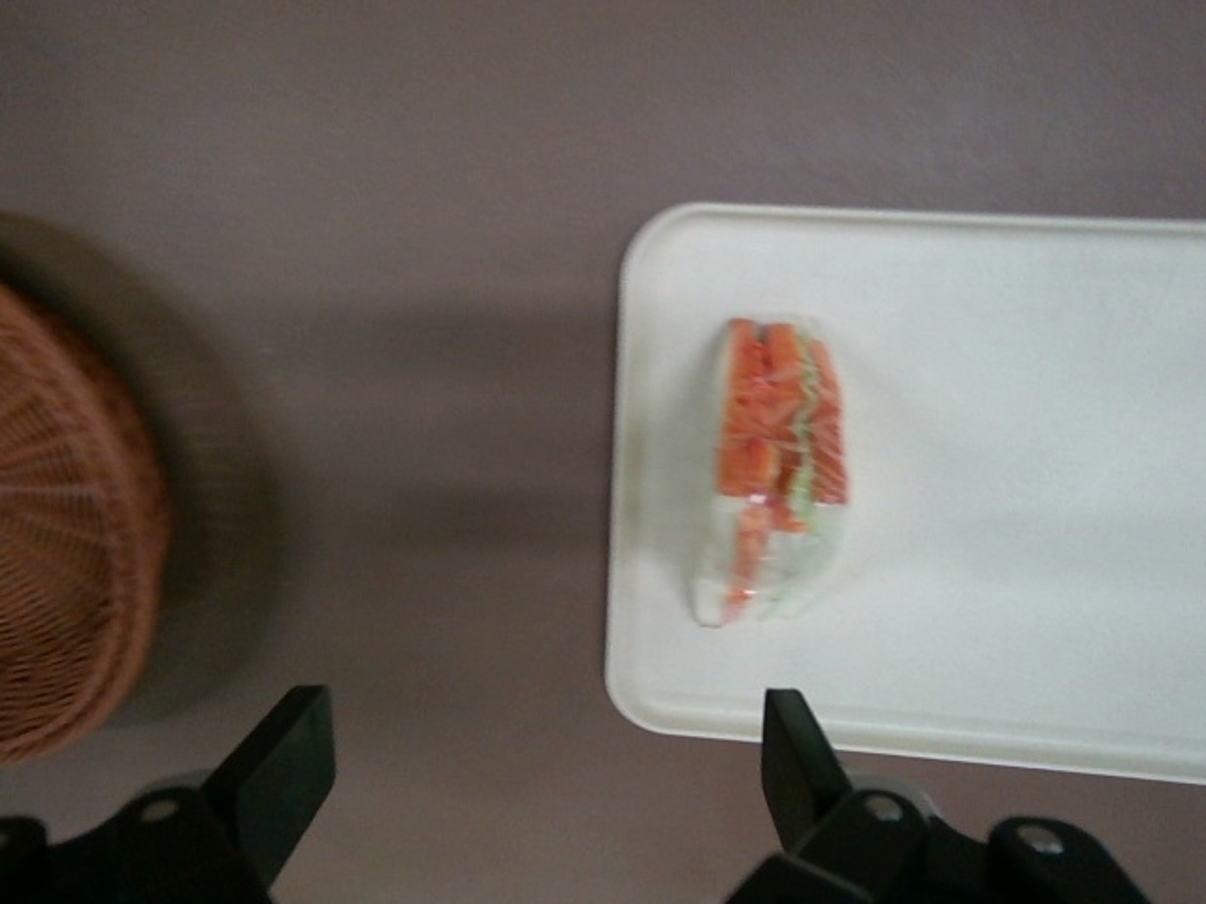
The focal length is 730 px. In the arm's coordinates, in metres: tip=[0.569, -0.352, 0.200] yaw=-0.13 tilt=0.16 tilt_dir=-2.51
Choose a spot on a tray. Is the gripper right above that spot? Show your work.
Tray: at (1056, 641)
Spot straight below the gripper: (626, 459)
Error right in the picture ≈ 0.214 m
Error up in the picture ≈ -0.091 m
Picture right, in the arm's axes = (cos(yaw), sin(yaw)) = (cos(-0.13), sin(-0.13)) = (0.992, -0.130)
Picture up, in the arm's axes = (-sin(yaw), cos(yaw)) = (0.130, 0.992)
Move = error right × picture right + error up × picture up = 0.214 × (0.992, -0.130) + (-0.091) × (0.130, 0.992) = (0.200, -0.118) m
New position = tip + move = (0.569, -0.352) + (0.200, -0.118) = (0.769, -0.470) m
Distance to move = √(0.200² + (-0.118)²) = 0.232 m
Lined up (within 0.02 m)? 0.232 ≥ 0.02, so no
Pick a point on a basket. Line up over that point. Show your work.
Basket: at (66, 528)
Spot straight below the gripper: (626, 459)
Error right in the picture ≈ -0.296 m
Error up in the picture ≈ -0.040 m
Picture right, in the arm's axes = (cos(yaw), sin(yaw)) = (cos(-0.13), sin(-0.13)) = (0.992, -0.130)
Picture up, in the arm's axes = (-sin(yaw), cos(yaw)) = (0.130, 0.992)
Move = error right × picture right + error up × picture up = -0.296 × (0.992, -0.130) + (-0.040) × (0.130, 0.992) = (-0.299, -0.001) m
New position = tip + move = (0.569, -0.352) + (-0.299, -0.001) = (0.270, -0.353) m
Distance to move = √((-0.299)² + (-0.001)²) = 0.299 m
Lined up already (within 0.02 m)? 0.299 ≥ 0.02, so no
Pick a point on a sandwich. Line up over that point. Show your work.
Sandwich: at (775, 471)
Spot straight below the gripper: (626, 459)
Error right in the picture ≈ 0.060 m
Error up in the picture ≈ 0.022 m
Picture right, in the arm's axes = (cos(yaw), sin(yaw)) = (cos(-0.13), sin(-0.13)) = (0.992, -0.130)
Picture up, in the arm's axes = (-sin(yaw), cos(yaw)) = (0.130, 0.992)
Move = error right × picture right + error up × picture up = 0.060 × (0.992, -0.130) + 0.022 × (0.130, 0.992) = (0.062, 0.014) m
New position = tip + move = (0.569, -0.352) + (0.062, 0.014) = (0.631, -0.338) m
Distance to move = √(0.062² + 0.014²) = 0.064 m
Lined up already (within 0.02 m)? 0.064 ≥ 0.02, so no
